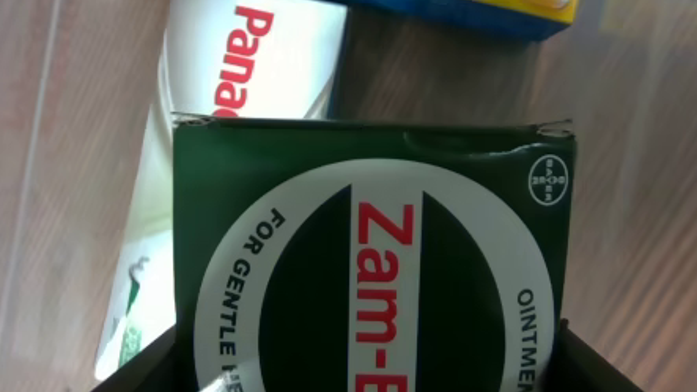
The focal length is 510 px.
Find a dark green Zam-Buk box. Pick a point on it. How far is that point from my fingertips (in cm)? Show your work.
Where the fingertips would meet: at (367, 342), depth: about 9.5 cm
Dark green Zam-Buk box: at (373, 236), depth: about 7.0 cm
Ahead = object depth - fingertip depth = 7.0 - 9.5 = -2.5 cm
Right of the fingertips: about 0.1 cm
Down from the fingertips: about -2.3 cm
Straight-line distance = sqrt(ahead^2 + right^2 + down^2) = sqrt((-2.5)^2 + 0.1^2 + (-2.3)^2) = 3.4 cm
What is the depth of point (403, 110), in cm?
17.0
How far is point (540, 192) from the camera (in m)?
0.07
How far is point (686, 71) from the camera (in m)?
0.17
